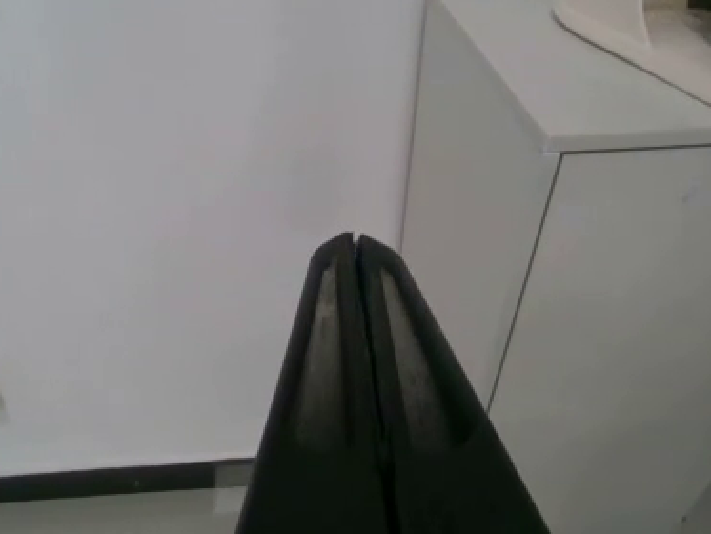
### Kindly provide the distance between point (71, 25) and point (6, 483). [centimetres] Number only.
66.7

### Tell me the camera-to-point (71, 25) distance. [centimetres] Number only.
48.0

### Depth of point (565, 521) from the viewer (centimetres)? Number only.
56.1

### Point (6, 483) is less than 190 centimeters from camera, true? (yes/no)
yes

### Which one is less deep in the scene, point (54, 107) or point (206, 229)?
point (54, 107)

